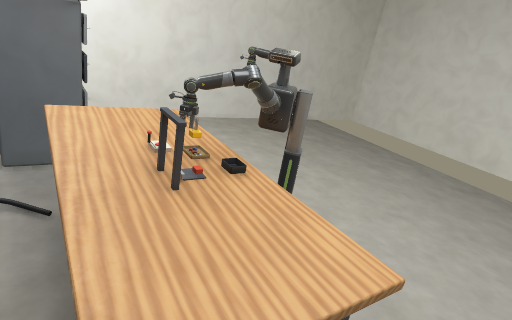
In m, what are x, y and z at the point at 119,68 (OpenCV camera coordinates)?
(-2.168, -1.454, 5.100)

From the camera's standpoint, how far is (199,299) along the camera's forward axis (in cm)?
88.8

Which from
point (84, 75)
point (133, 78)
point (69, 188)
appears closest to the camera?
point (69, 188)

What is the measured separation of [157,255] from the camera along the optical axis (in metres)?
1.025

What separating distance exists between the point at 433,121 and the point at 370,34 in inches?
103.34

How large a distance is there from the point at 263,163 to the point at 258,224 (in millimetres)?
3151

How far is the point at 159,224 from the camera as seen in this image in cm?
118.4

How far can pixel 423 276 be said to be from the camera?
2645mm

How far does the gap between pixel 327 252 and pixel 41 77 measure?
10.120ft

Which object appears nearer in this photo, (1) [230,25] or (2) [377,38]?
(1) [230,25]

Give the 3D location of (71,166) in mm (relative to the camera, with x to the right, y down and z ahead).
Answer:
(-856, 30, 1489)

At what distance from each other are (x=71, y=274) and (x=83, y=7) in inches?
189.59

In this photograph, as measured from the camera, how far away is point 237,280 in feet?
3.224

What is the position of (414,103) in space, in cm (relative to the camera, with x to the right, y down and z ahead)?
(356.1, -126.9, 721.2)

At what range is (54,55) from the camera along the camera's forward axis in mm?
2972

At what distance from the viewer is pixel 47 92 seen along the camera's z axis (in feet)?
10.016

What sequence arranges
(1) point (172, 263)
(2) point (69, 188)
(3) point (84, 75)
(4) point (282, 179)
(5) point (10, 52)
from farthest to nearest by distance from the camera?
(3) point (84, 75), (5) point (10, 52), (4) point (282, 179), (2) point (69, 188), (1) point (172, 263)

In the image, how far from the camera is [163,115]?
150.1cm

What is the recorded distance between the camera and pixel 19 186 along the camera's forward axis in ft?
9.331

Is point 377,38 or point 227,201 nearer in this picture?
point 227,201

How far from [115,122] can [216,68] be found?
4062 mm

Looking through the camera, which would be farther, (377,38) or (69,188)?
(377,38)

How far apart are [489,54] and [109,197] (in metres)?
7.131
